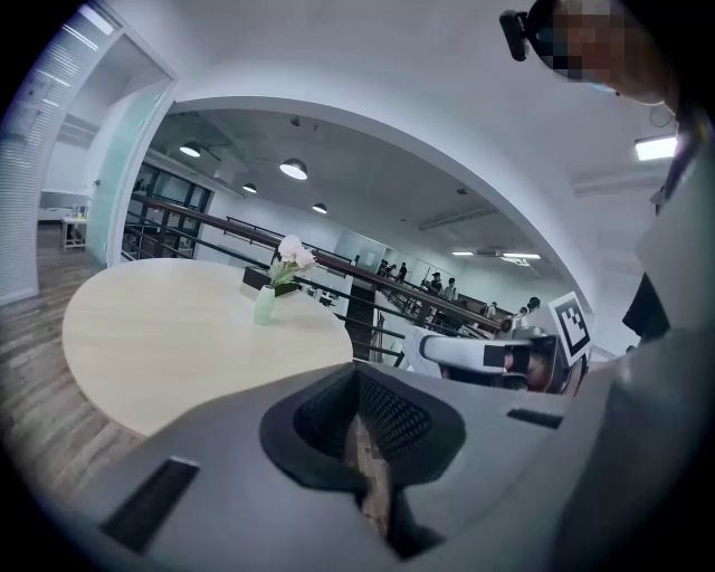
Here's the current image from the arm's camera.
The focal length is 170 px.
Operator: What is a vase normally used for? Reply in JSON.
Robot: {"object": "vase", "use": "holding flowers"}
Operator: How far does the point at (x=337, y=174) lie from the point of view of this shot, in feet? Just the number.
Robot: 14.2
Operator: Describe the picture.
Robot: A fisheye view shows a pale round-edged table with white flowers in a light green vase beside a railing, with people in the background and grey gripper parts in the foreground.
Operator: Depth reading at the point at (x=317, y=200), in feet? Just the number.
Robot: 16.8
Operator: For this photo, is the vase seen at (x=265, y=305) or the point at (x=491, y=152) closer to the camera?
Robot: vase seen at (x=265, y=305)
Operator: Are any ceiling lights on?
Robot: Yes, several are lit.
